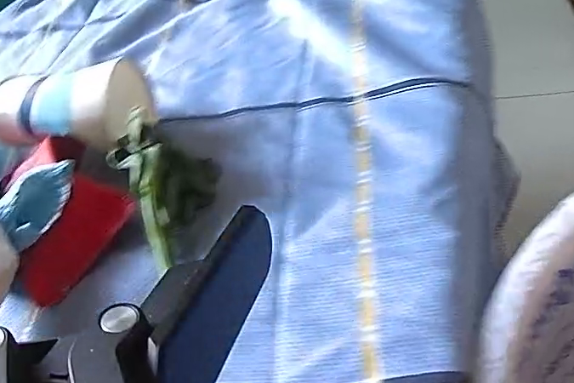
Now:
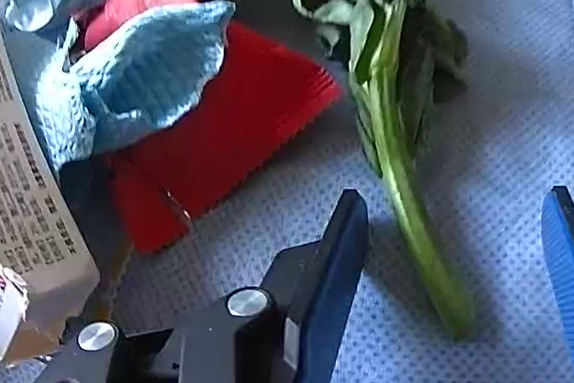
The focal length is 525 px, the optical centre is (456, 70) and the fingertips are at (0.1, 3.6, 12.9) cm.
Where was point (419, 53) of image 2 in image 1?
[171, 179]
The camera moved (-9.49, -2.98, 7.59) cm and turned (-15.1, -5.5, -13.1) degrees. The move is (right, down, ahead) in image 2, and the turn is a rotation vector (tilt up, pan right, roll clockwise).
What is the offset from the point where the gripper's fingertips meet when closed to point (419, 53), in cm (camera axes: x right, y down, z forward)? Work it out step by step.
Match in image 1: (171, 179)
Lens distortion: too large to triangulate
Depth ≈ 13.4 cm
Right of the camera = (x - centre x) × depth / focal length = (419 - 456) × 13.4 / 525 = -0.9 cm
Down from the camera = (y - centre y) × depth / focal length = (53 - 70) × 13.4 / 525 = -0.4 cm
From the fingertips = (right, down, depth) - fingertips = (-0.9, -0.4, 13.4) - (0.1, 3.6, 12.9) = (-1.0, -4.0, 0.5) cm
Between the fingers? no
